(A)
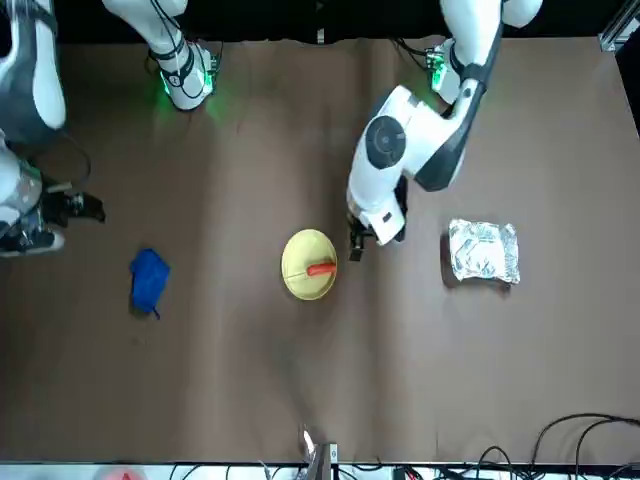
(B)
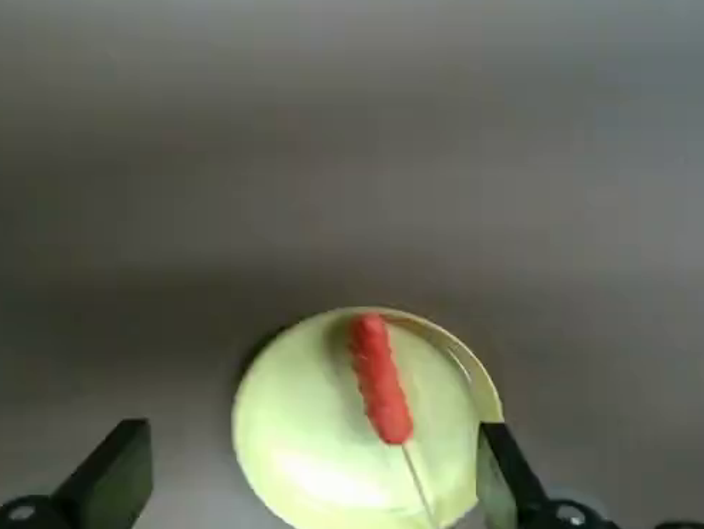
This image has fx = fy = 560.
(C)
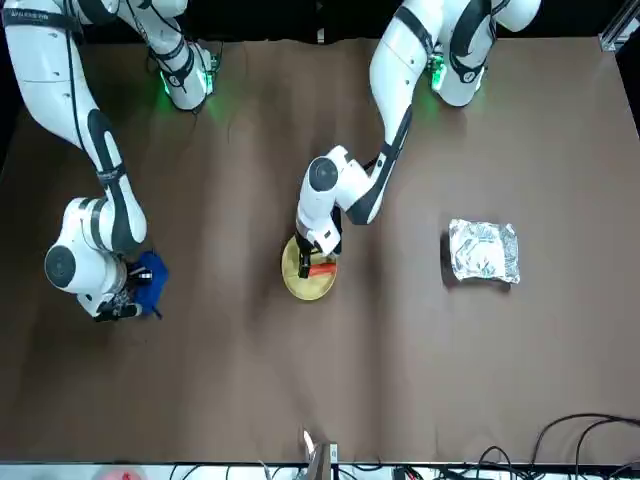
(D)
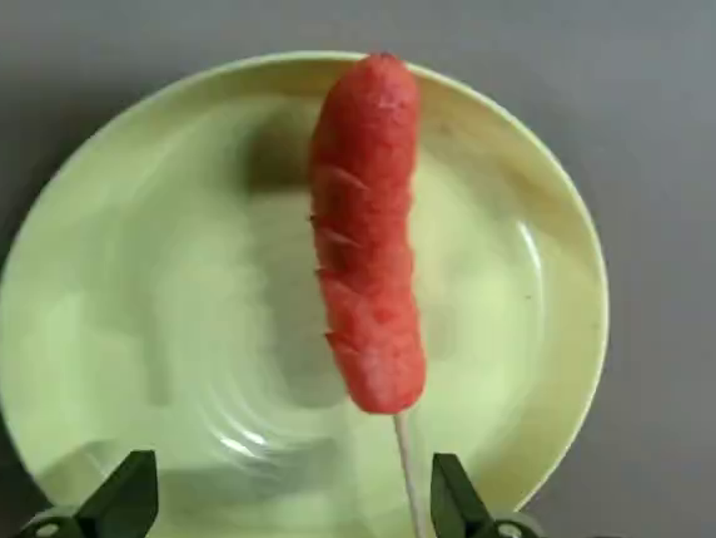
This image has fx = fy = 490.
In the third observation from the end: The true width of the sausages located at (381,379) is 1 inch.
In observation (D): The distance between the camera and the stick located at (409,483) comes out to 7 inches.
